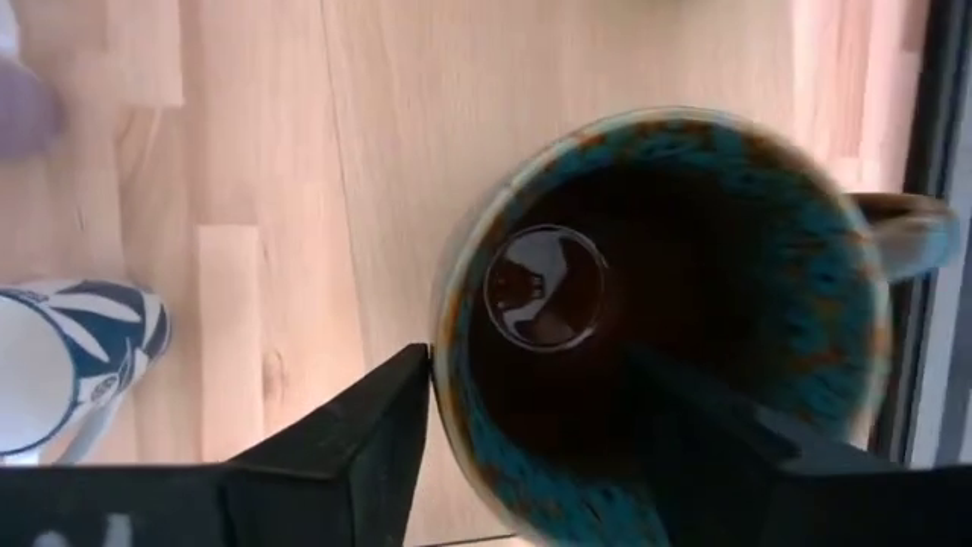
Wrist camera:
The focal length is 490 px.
Find the handle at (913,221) in the image. Is the mug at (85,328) to the right or left of it?
A) right B) left
Answer:
B
Quick one: is the mug closer to the lens than the handle, or farther?
A) closer B) farther
Answer:
B
Picture-wise, does getting the handle to the mug require moving it down or up?
A) up B) down
Answer:
B
